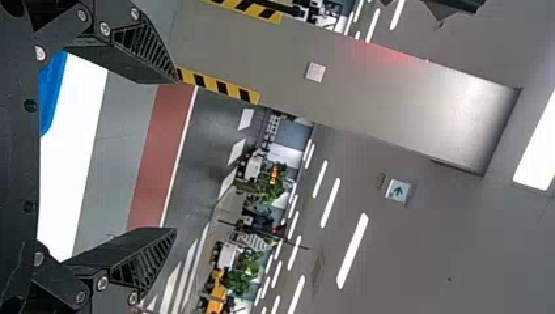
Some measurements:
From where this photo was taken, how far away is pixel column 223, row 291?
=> 889 centimeters
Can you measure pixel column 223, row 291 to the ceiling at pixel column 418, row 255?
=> 761 centimeters
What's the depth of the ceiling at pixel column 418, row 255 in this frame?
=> 277 centimeters
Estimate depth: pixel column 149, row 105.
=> 222 centimeters
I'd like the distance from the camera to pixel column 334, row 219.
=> 611 centimeters
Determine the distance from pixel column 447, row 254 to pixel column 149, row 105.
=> 274 centimeters
